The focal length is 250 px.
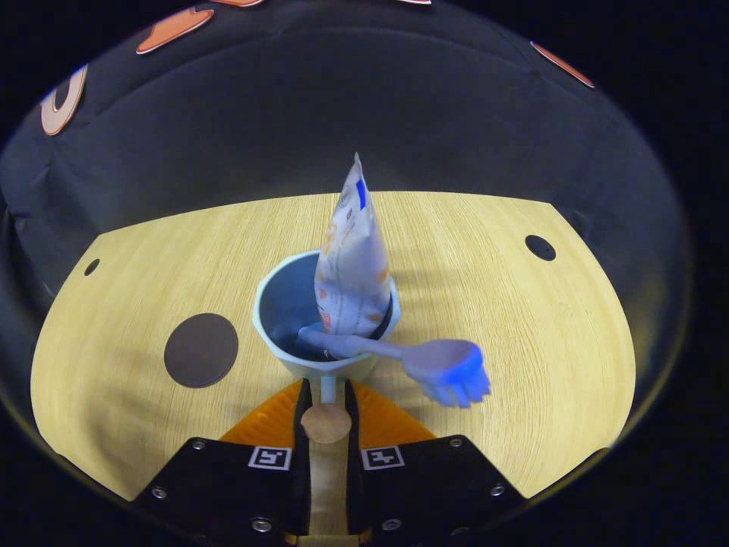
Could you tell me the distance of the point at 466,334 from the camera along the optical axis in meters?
0.200

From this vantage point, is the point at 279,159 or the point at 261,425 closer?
the point at 261,425

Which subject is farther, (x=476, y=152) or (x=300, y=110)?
(x=476, y=152)

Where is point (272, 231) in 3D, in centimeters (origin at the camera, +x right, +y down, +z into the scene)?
(-11.9, -6.4, 30.1)

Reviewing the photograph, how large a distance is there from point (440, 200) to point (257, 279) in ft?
0.945

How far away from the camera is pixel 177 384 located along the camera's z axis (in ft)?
0.498

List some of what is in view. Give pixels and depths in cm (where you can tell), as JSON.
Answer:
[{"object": "toothpaste", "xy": [354, 267]}, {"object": "cup", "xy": [291, 303], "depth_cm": 16.0}, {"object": "dark round coaster", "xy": [200, 350], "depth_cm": 18.1}, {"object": "toothbrush", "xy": [436, 369]}]

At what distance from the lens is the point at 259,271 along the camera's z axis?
0.830ft

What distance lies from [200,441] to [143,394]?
18.3 cm

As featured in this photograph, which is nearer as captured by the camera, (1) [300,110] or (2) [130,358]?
(2) [130,358]

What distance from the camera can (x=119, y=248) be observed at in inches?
11.70

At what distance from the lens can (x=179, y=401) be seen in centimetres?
14.0

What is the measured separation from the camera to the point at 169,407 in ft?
0.436

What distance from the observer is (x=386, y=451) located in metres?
0.067

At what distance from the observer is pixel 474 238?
0.290 m

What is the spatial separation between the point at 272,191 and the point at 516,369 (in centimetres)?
40.9

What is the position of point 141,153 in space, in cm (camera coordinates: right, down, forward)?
(-33.6, -22.6, 21.2)

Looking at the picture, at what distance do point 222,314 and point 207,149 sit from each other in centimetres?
26.5
